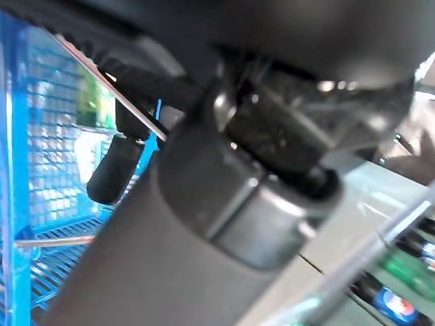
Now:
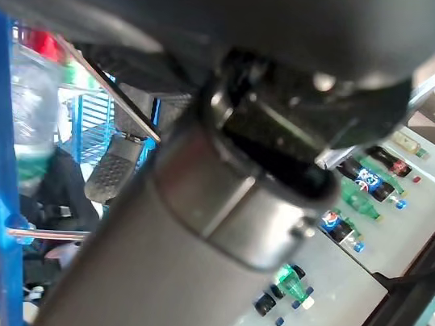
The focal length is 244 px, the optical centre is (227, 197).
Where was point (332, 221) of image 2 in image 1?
[407, 314]
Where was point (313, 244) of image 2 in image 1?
out of view
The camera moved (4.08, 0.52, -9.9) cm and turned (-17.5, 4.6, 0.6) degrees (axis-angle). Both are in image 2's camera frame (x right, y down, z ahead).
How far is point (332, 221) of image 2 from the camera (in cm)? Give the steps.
In image 1: (407, 314)
Lens distortion: small
With the camera's turn undone = (407, 314) rotated by (17.5, -4.6, -0.6) degrees = (366, 227)
Disparity in x = 366 - 332 = 34 px
Pixels from centre = 366 - 227 = 139 px
Depth = (focal length * move right - pixels from centre * move ahead) / disparity = (244 * 4.08 - 139 * (-9.9)) / 34 = (995.52 - (-1376.1)) / 34 = 2371.62 / 34 = 69.8 cm
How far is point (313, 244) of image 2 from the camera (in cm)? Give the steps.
In image 1: out of view, so can't triangulate
Depth by eye ~ 90.0 cm
